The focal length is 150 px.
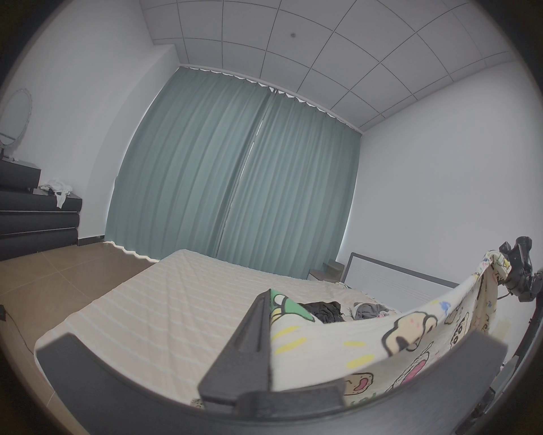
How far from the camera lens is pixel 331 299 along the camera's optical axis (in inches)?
44.25

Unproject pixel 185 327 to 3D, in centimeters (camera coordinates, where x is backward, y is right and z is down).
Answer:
(-44.7, -34.3, 44.3)

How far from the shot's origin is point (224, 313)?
2.098 ft

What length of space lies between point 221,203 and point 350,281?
185.4 centimetres

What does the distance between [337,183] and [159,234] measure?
8.255ft

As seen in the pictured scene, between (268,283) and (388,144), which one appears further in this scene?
(388,144)

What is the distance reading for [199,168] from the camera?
161.2cm

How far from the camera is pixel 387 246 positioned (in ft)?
4.309

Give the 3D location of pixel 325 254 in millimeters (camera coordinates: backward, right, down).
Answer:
(-2025, 804, 540)

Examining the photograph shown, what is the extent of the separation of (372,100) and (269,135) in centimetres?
157.2

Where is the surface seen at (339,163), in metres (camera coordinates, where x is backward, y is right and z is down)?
(-2.053, 1.062, -0.827)

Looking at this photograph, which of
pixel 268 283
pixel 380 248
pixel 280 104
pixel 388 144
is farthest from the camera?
pixel 280 104

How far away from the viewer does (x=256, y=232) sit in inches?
70.00

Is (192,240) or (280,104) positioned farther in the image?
(280,104)

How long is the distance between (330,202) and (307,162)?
65.8cm

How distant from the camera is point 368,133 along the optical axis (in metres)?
2.000

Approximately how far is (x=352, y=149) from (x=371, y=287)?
6.767 ft

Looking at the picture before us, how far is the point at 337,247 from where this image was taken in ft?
6.775

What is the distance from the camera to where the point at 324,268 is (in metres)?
2.059

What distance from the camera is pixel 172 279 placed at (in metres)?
0.750

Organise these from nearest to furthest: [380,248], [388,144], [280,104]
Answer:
[380,248] → [388,144] → [280,104]

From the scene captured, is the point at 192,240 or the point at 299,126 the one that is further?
the point at 299,126

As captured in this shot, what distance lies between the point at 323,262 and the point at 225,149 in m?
2.027
